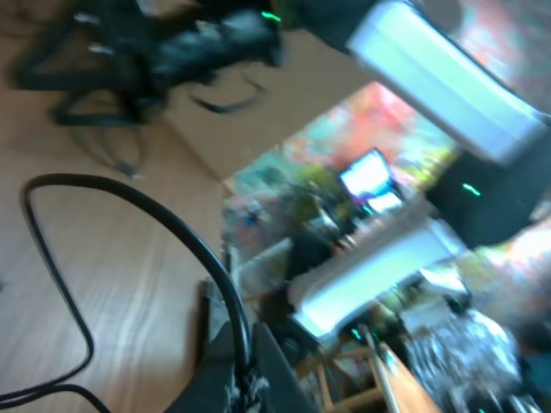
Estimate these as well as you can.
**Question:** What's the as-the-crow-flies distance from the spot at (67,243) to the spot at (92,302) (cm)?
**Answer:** 7.1

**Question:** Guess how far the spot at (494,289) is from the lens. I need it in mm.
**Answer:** 2419

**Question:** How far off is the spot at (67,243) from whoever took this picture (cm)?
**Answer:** 39.4

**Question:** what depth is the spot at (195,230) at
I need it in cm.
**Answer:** 69.1

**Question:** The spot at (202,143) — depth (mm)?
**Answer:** 882

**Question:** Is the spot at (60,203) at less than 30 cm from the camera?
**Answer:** no

